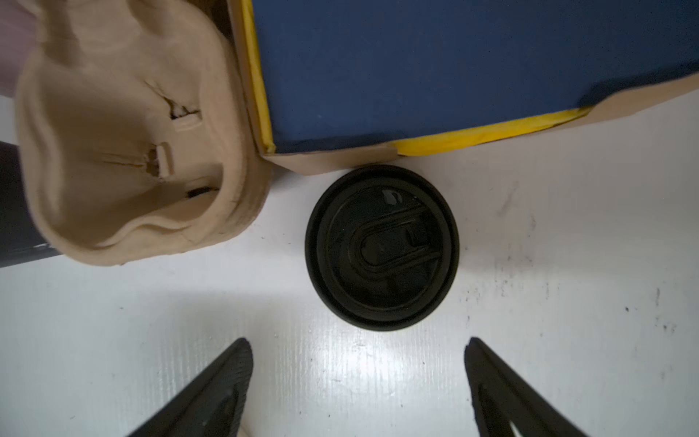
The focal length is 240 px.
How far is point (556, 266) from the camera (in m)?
0.15
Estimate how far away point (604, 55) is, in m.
0.10
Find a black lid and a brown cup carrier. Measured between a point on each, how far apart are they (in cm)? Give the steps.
Black lid: pixel (382, 235), depth ≈ 14.2 cm
Brown cup carrier: pixel (146, 173), depth ≈ 14.2 cm
Difference in the image plane ≈ 14.1 cm
Depth difference = 14.2 - 14.2 = 0.0 cm
Distance = √(difference in the image plane² + depth difference²) = √(14.1² + 0.0²) = 14.1 cm
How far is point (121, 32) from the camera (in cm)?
10.7
